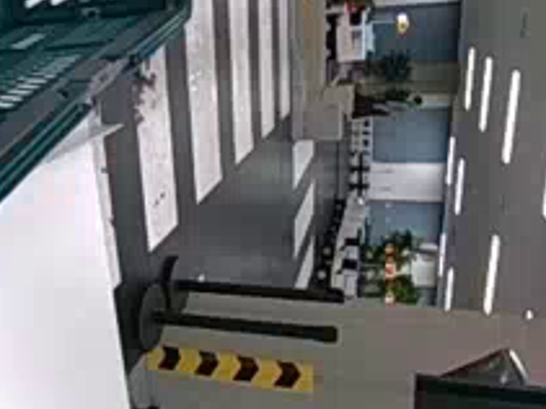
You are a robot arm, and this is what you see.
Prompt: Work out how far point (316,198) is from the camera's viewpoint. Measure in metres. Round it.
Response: The depth is 9.7 meters.

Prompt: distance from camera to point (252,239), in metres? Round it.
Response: It's about 4.9 meters away.

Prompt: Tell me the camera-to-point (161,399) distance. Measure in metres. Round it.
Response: Roughly 2.7 meters from the viewpoint.

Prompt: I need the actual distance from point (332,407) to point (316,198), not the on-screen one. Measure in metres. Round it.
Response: Roughly 7.3 meters.

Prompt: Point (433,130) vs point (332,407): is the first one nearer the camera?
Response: No.

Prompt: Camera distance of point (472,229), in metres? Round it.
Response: About 10.9 meters.

